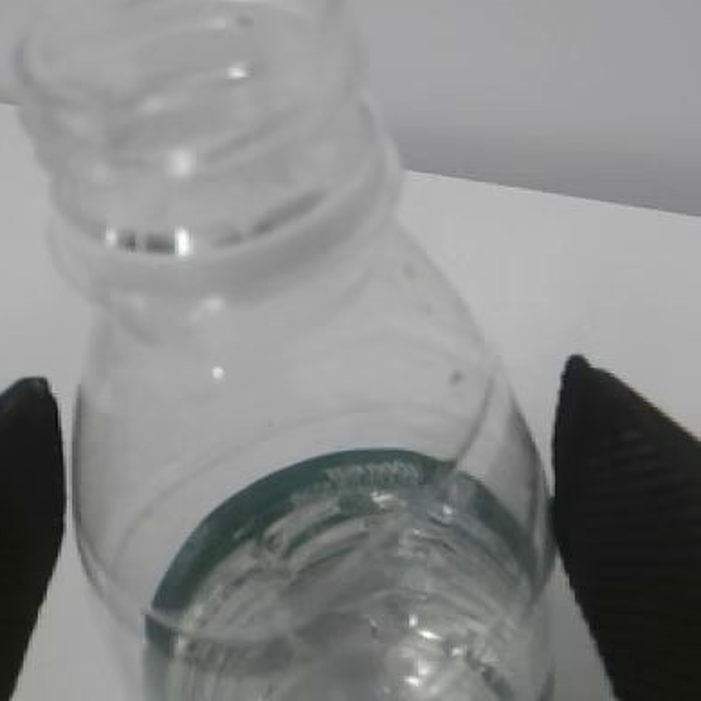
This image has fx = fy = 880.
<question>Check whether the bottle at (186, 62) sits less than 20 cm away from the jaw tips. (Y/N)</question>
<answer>N</answer>
